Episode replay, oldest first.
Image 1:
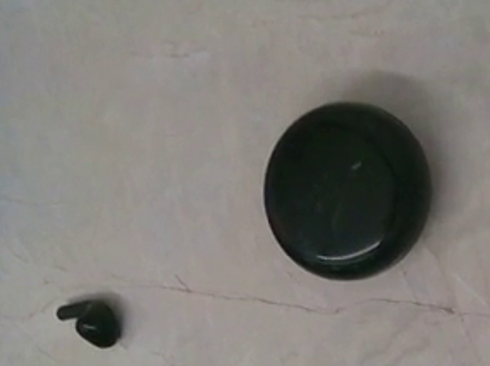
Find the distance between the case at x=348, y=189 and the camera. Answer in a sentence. It's roughly 181 millimetres from the lens.
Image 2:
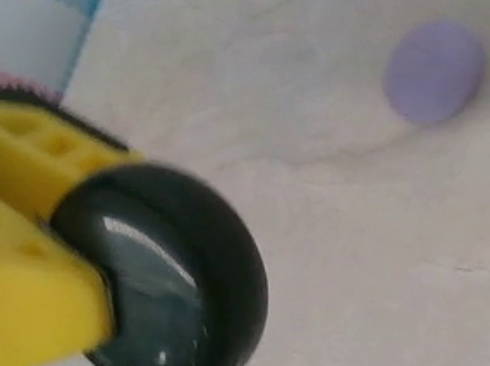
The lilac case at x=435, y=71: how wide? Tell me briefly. Around 52 millimetres across.
